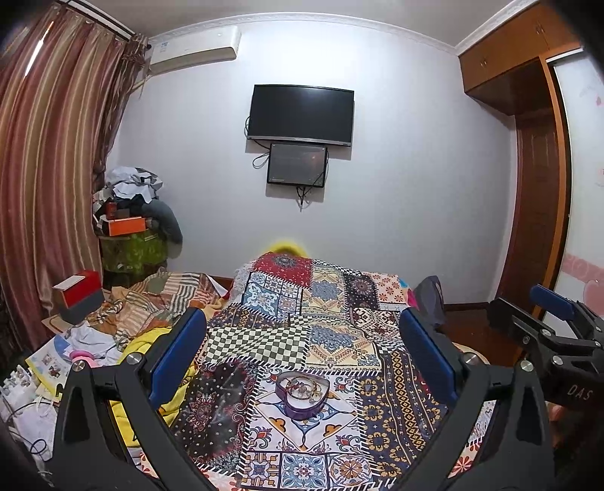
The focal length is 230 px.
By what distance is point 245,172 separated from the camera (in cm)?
157.9

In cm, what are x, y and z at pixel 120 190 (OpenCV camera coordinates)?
(-128.0, -37.4, 123.0)

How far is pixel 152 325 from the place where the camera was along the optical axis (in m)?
0.692

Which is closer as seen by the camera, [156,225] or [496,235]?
[156,225]

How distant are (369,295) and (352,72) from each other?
158.1cm

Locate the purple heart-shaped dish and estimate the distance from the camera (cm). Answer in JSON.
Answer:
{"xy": [301, 393], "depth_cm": 35.3}

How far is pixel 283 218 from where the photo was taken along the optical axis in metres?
1.656

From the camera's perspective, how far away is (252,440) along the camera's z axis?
26.2cm

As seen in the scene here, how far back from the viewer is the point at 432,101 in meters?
1.408

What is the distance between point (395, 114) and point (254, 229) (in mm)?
1386

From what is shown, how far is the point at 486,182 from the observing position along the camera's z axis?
1538 millimetres

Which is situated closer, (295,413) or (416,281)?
(295,413)

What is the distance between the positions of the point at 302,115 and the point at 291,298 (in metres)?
1.225

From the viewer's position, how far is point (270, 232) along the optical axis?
1.683 metres

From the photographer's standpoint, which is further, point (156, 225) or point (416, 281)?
point (416, 281)

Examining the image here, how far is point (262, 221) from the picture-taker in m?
1.663

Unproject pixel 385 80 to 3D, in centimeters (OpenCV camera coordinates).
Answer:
(63.6, -126.1, 138.7)

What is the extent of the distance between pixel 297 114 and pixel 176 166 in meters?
1.006

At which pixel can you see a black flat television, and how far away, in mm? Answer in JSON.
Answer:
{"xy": [301, 114], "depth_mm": 1415}
